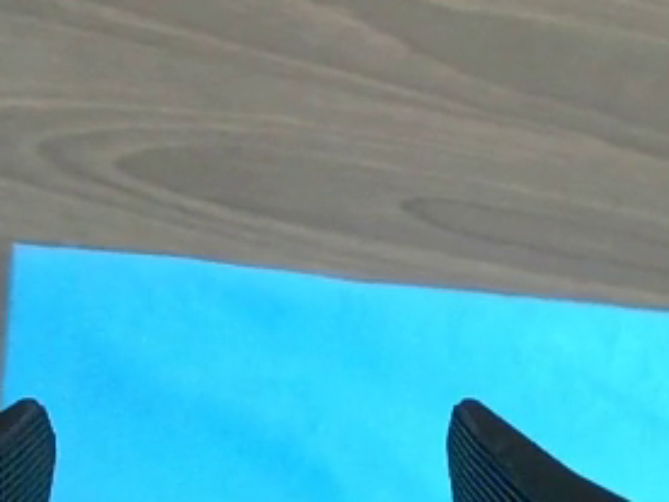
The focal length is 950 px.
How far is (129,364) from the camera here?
0.260 metres

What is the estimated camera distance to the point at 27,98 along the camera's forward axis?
0.285 meters

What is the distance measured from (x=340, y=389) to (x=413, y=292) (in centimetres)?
4.2

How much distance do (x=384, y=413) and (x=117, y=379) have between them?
0.083 m

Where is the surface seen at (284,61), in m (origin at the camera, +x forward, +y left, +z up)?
(0.321, 0.017, 0.063)

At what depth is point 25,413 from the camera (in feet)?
0.446

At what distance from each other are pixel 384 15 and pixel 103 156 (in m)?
0.116

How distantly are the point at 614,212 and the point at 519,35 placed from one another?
74 millimetres

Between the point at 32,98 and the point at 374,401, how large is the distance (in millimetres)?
138

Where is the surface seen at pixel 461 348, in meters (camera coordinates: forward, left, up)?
(0.308, -0.041, -0.031)

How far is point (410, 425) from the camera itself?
0.292 metres

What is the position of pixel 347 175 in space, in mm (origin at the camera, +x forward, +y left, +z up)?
(317, -4, 25)

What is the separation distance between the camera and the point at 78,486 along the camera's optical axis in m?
0.249

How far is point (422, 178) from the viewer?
1.075 ft

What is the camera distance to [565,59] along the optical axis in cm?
36.6

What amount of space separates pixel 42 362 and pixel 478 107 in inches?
7.06

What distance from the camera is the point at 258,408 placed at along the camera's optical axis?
27.1cm

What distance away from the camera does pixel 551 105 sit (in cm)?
35.7
